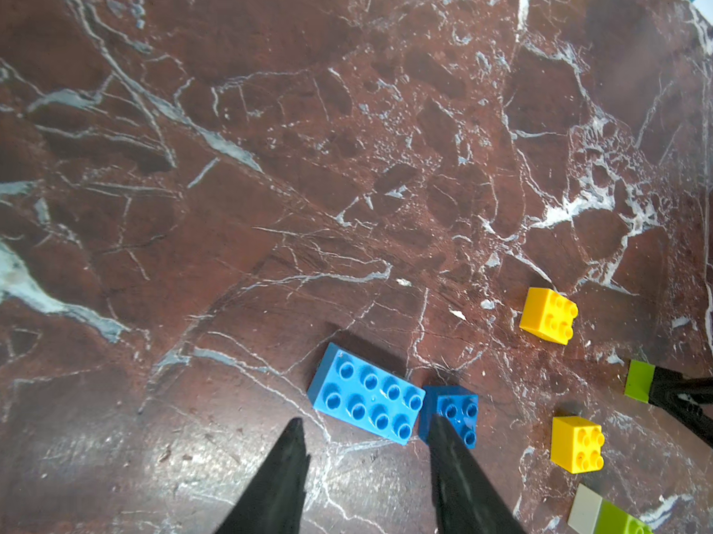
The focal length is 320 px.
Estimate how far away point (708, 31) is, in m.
0.383
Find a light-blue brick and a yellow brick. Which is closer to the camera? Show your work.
Light-blue brick: pixel (366, 393), depth ~ 18.0 cm
Yellow brick: pixel (547, 316), depth ~ 23.6 cm
Comparison: 18.0 < 23.6
Closer to the camera: light-blue brick
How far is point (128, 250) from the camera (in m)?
0.157
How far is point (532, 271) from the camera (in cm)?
25.8
